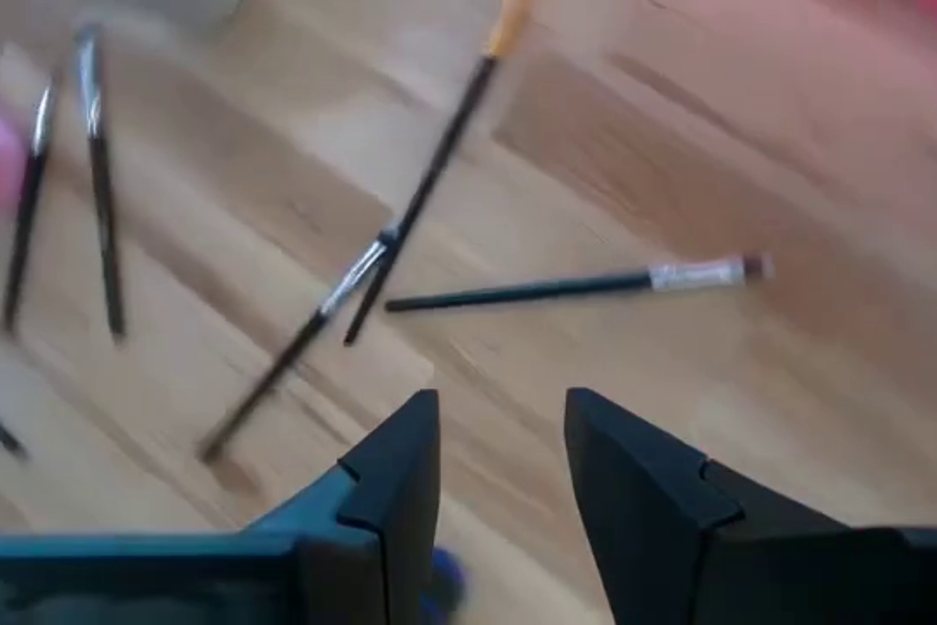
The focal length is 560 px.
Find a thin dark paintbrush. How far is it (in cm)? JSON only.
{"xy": [731, 271], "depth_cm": 19.7}
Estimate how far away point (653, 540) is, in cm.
6.9
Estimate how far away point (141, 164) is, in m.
0.269
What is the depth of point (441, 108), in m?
0.221
